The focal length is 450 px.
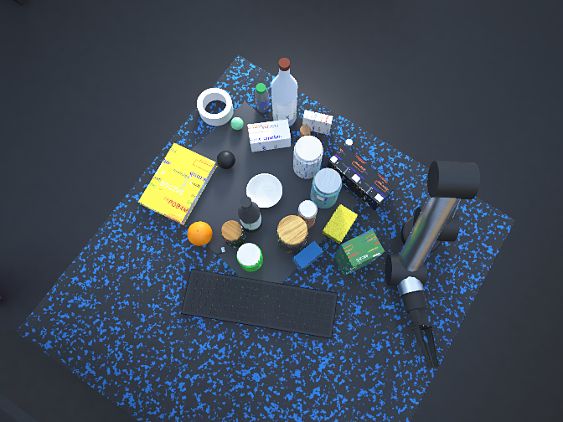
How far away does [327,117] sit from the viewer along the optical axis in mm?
1378

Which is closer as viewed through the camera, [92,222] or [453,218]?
[453,218]

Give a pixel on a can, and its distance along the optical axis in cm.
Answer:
(307,212), 124.2 cm

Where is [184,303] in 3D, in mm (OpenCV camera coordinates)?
(-274, 264, 1298)

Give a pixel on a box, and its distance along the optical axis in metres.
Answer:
(269,135), 1.378 metres

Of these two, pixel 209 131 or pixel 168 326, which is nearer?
pixel 168 326

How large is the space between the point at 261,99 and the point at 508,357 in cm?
170.3

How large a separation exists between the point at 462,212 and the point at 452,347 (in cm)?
101.1

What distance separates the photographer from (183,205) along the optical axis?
1.35m

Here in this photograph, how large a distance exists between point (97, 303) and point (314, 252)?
2.088 feet

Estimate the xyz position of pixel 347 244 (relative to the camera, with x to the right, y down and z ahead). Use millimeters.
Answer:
(173, 89, 1169)

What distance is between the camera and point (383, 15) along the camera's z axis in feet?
8.56

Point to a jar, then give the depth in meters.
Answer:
(250,257), 1.241 meters

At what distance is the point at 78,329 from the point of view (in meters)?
1.30

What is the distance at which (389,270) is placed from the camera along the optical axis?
127.5cm

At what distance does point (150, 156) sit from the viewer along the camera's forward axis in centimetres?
238.2

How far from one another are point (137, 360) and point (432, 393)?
1.42 m

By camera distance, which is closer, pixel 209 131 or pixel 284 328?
pixel 284 328

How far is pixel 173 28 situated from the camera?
101.93 inches

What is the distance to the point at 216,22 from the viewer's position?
259.9 centimetres
